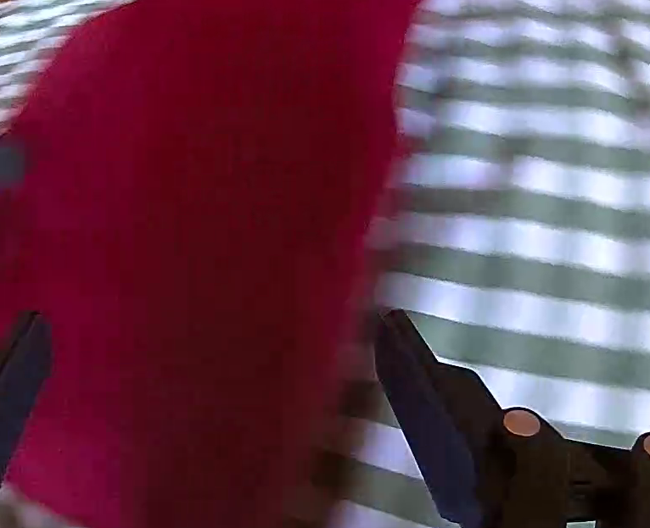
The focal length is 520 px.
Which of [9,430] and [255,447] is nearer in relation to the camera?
[9,430]

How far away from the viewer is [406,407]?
0.10 meters

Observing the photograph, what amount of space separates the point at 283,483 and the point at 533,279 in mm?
121

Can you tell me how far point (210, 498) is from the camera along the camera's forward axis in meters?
0.19

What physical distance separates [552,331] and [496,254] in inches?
1.57

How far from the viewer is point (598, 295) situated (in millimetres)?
183

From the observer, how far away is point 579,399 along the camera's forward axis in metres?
0.17

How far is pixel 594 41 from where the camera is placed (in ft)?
0.75

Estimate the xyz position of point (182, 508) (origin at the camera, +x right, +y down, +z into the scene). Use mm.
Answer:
(-52, 100, 189)

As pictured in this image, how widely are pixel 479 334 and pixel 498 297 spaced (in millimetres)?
16

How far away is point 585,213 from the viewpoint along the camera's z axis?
0.650 ft

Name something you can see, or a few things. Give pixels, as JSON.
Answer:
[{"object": "red cloth", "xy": [198, 213]}]

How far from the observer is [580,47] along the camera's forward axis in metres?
0.23

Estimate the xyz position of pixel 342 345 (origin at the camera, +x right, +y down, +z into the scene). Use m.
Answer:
(0.007, 0.032, 0.206)

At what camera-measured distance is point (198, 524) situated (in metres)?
0.18

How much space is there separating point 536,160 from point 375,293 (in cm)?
9.2

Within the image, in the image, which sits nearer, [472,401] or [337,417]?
[472,401]

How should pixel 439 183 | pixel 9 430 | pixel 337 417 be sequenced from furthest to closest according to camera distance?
pixel 439 183 > pixel 337 417 > pixel 9 430
